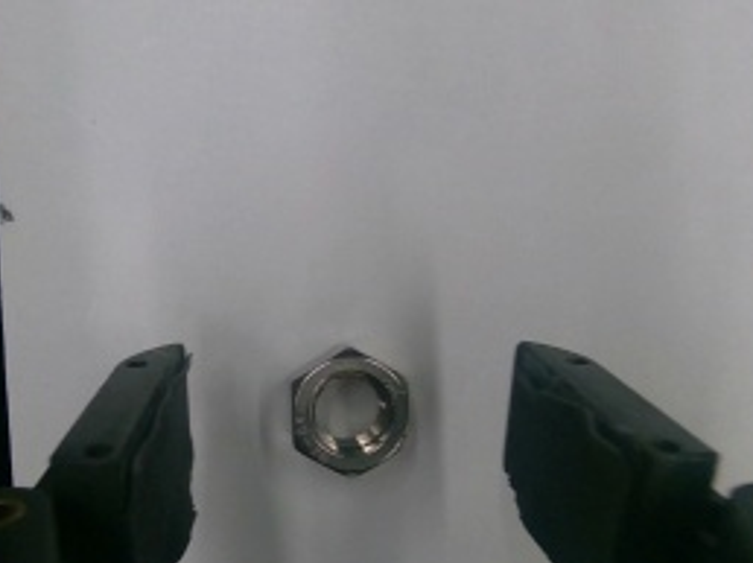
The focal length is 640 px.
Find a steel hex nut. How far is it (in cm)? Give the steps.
Location: (351, 453)
Opposite edges: (350, 348), (350, 474)
Size in pixels = 474 − 348 = 126 px
Real size ≈ 2.3 cm
Distance = focal length × real size / size in pixels = 640 × 2.3 / 126 = 11.7 cm
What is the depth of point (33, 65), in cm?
11.8
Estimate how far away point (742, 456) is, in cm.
12.9
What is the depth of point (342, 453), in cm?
11.8
